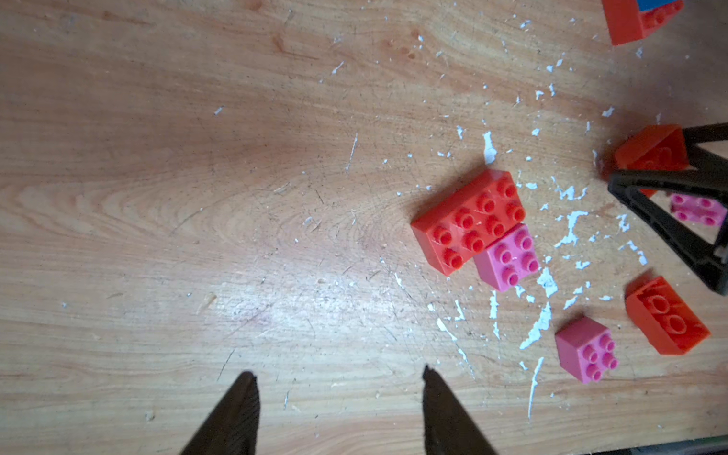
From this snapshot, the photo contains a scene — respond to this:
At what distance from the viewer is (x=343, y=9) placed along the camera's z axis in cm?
16.2

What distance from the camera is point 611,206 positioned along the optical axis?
261 millimetres

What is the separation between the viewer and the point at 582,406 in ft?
0.989

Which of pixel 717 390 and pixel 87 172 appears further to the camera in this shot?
pixel 717 390

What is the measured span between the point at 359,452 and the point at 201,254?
16.7cm

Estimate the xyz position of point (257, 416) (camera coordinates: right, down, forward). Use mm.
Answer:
(-33, 53, 99)

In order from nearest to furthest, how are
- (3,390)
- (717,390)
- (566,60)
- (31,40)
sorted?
(31,40) → (3,390) → (566,60) → (717,390)

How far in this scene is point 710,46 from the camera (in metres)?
0.261

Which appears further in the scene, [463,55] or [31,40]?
[463,55]

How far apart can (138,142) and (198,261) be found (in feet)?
0.206

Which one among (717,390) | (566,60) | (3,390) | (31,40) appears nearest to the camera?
(31,40)

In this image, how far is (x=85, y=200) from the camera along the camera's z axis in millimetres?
141

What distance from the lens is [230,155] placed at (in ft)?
0.522

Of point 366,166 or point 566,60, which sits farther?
point 566,60

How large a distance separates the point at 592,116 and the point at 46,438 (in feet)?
1.231

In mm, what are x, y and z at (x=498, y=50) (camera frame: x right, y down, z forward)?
(81, -102, 199)

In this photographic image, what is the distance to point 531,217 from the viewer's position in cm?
23.7

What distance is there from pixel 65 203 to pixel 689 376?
1.690 ft

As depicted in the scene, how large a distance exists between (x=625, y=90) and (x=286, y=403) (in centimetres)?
30.6

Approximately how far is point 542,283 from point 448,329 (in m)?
0.081

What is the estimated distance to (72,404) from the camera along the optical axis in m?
0.160

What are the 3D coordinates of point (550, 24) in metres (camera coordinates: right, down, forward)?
(0.117, -0.121, 0.208)

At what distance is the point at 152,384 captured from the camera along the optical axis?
17.2 centimetres
